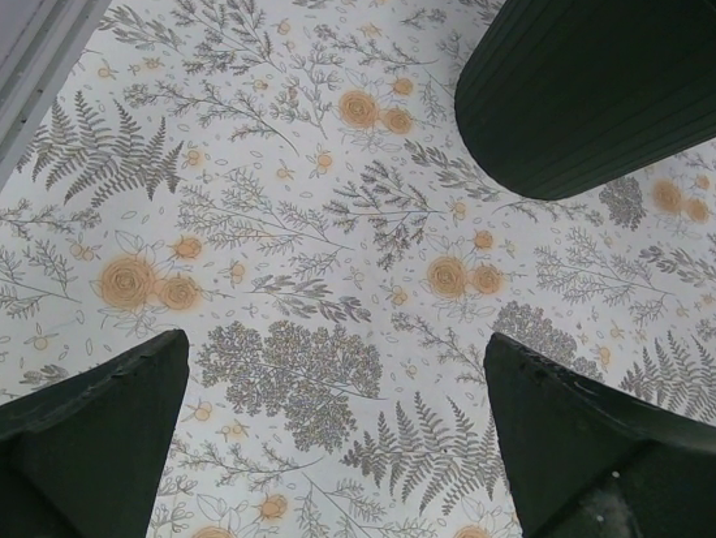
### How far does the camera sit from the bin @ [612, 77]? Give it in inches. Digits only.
13.3

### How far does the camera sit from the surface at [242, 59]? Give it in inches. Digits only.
18.6

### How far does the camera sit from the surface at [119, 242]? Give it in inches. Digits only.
16.1

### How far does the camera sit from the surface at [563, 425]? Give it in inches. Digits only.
3.8

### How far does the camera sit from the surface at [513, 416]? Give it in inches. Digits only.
4.9

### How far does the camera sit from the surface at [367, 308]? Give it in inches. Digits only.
17.8

